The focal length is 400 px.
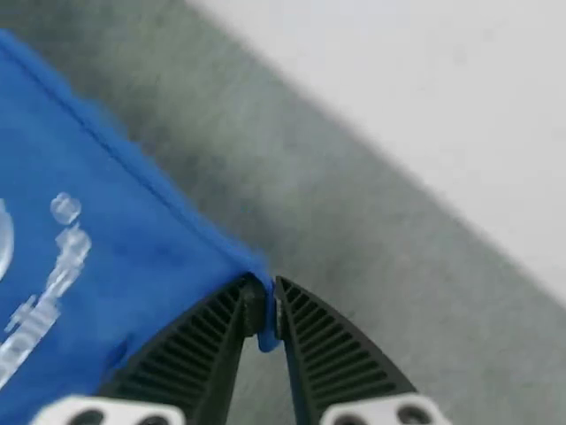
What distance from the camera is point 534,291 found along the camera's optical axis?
1.398 feet

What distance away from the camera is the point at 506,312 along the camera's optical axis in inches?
15.67

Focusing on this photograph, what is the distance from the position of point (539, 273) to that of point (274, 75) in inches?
13.26

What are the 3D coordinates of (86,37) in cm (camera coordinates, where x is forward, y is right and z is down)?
(25.3, -13.0, -11.1)

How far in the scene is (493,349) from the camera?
38.0 cm

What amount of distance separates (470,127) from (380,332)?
177mm

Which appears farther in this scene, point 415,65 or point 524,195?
point 524,195

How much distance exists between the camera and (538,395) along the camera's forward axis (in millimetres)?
399

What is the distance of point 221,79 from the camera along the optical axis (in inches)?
11.60

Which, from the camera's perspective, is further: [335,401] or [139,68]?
[139,68]

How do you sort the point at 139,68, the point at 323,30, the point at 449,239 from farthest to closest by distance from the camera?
the point at 449,239 > the point at 323,30 > the point at 139,68

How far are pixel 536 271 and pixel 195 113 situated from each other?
373mm

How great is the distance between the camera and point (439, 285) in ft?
1.181

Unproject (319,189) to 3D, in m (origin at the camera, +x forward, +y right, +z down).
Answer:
(0.317, 0.022, -0.018)

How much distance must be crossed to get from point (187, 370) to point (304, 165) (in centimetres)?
24.0

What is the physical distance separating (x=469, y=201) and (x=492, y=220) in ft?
0.108

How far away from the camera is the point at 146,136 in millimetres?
259

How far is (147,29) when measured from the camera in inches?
10.80

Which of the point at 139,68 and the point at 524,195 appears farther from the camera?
the point at 524,195

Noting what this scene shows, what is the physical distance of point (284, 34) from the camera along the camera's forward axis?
322mm

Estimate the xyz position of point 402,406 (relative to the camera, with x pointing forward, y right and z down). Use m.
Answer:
(0.074, 0.020, 0.036)

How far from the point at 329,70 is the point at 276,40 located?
49mm

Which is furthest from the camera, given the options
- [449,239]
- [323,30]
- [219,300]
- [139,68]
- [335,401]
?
[449,239]
